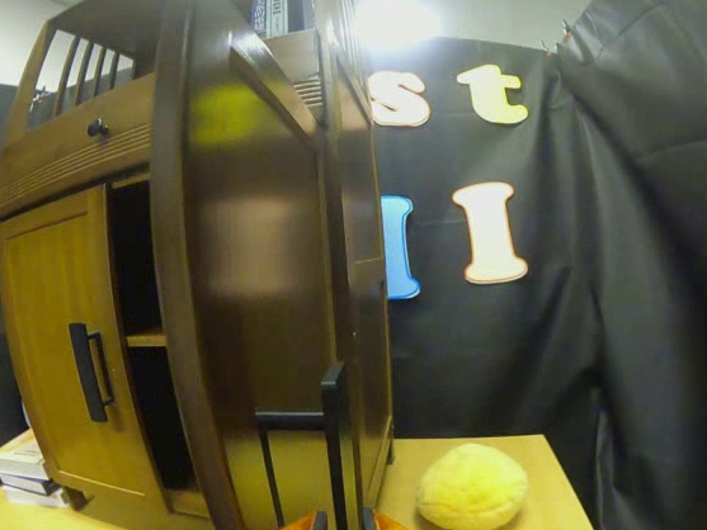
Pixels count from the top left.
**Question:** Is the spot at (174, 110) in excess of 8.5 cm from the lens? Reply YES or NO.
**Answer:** YES

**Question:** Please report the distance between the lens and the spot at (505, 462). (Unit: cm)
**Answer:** About 45.7 cm

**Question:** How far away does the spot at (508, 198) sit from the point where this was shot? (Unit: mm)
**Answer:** About 956 mm

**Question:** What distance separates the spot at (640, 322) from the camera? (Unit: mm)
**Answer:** About 757 mm

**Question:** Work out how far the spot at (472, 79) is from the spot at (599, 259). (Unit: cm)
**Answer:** About 66.9 cm

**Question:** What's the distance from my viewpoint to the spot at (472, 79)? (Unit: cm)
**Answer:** About 105.0 cm

